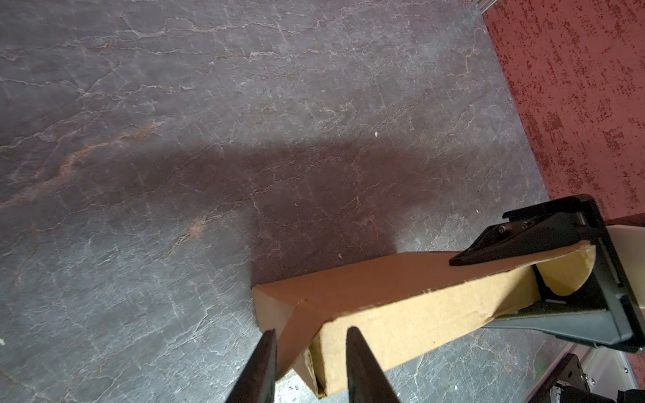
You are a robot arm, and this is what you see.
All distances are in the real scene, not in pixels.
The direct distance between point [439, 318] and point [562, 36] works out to 73.5 cm.
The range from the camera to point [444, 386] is 33.3 cm.
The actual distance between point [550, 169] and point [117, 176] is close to 84.6 cm.
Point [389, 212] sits 35.3 cm from the camera.
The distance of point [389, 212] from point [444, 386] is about 22.6 cm.
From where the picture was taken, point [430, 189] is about 40.3 cm away.
